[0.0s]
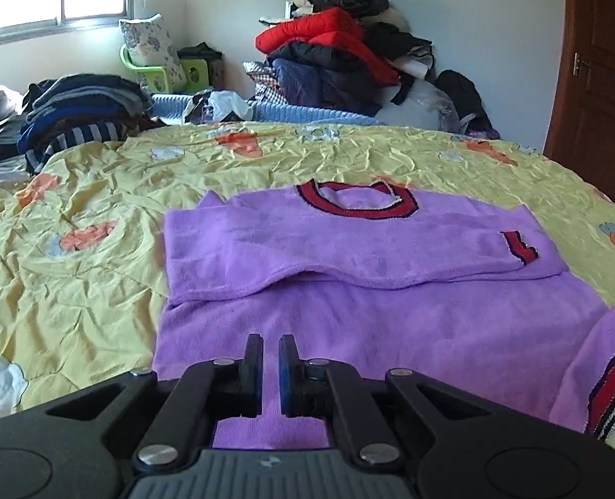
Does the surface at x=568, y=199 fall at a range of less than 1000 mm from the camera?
Yes.
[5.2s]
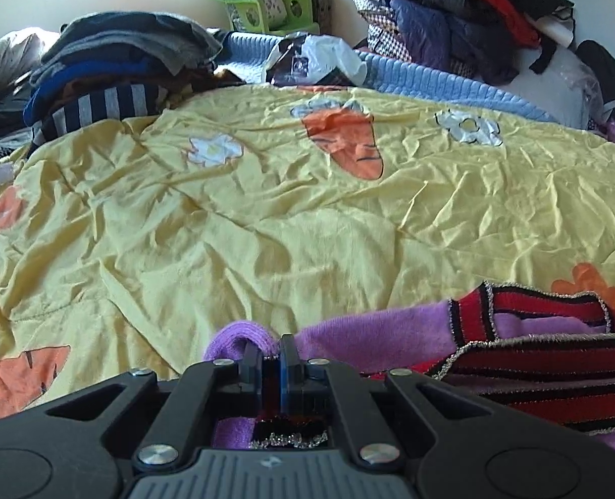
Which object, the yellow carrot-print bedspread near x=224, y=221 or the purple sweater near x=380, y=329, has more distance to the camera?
The yellow carrot-print bedspread.
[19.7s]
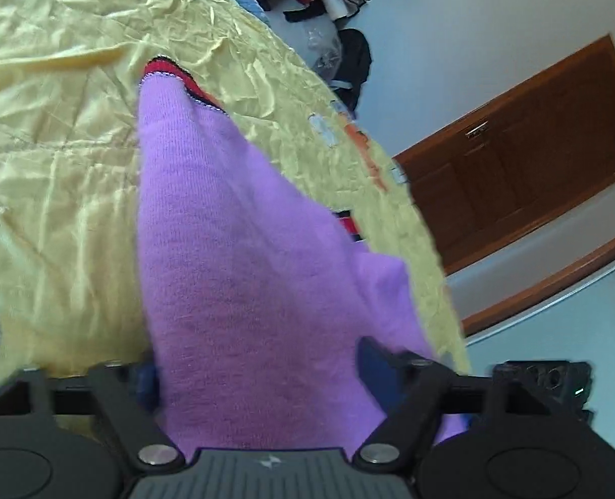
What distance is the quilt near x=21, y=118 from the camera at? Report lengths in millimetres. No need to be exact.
122 mm.
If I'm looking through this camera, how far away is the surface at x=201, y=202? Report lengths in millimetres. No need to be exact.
147 mm.
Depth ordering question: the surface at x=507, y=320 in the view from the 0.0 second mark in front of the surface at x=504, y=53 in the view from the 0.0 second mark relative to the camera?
Yes.
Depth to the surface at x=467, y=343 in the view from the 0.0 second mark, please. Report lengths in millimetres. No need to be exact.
298 mm.
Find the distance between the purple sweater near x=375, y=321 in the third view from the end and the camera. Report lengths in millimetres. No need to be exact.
319 mm.
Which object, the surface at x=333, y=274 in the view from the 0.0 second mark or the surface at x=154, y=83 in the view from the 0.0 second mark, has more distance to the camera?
The surface at x=154, y=83 in the view from the 0.0 second mark.
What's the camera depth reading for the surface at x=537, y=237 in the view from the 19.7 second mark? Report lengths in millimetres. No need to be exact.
2220 mm.
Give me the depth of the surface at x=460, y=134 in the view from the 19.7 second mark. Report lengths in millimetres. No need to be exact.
1991 mm.
